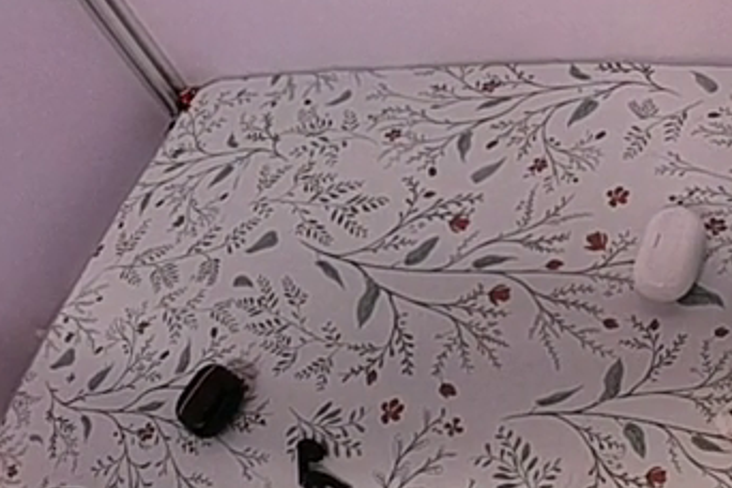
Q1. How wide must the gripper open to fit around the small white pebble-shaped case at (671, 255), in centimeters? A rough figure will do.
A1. 4 cm

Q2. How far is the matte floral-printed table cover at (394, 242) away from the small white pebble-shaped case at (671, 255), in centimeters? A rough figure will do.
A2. 21 cm

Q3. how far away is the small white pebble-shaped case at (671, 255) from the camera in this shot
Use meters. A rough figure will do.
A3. 0.44 m

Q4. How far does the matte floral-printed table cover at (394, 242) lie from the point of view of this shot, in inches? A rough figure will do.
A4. 21 in

